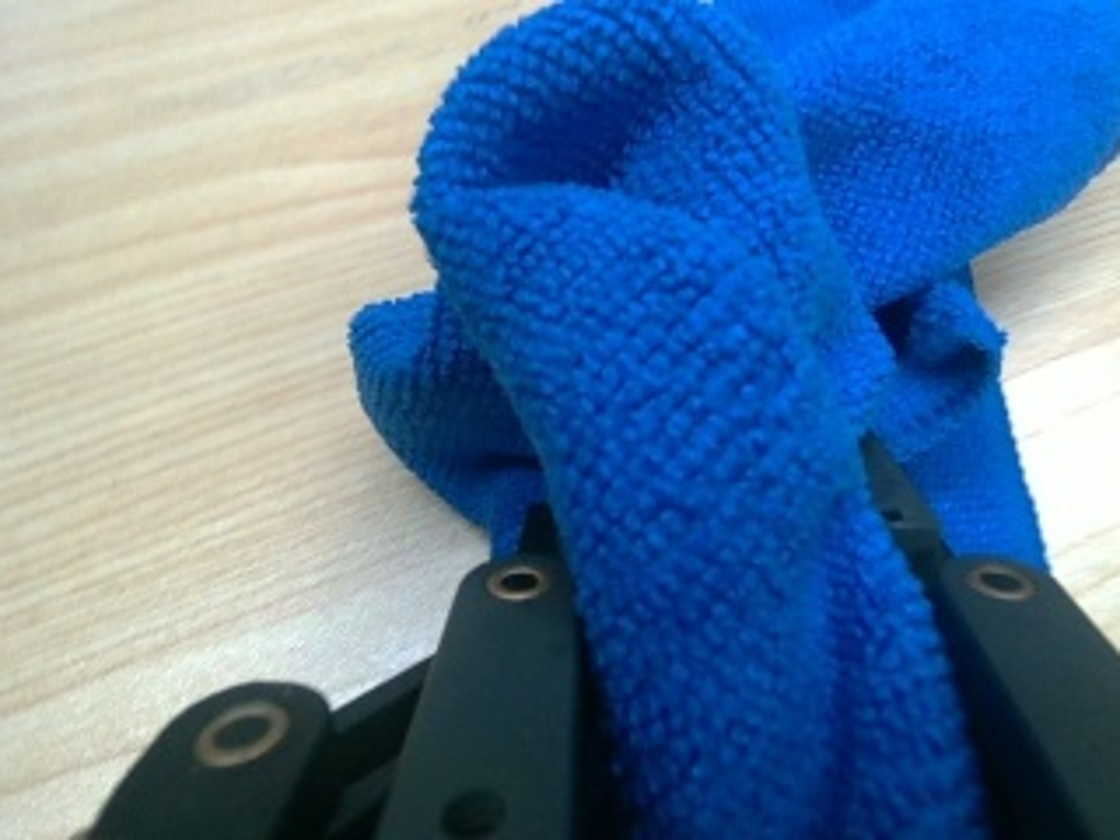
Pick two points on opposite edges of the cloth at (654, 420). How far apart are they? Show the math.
Actual size ~ 9.5 cm
Edge pixels: (372, 420), (1006, 420)
Size in the image = 1006 - 372 = 634 px
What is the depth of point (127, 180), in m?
0.16
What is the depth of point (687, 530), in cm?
6.6
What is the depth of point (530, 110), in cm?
7.3
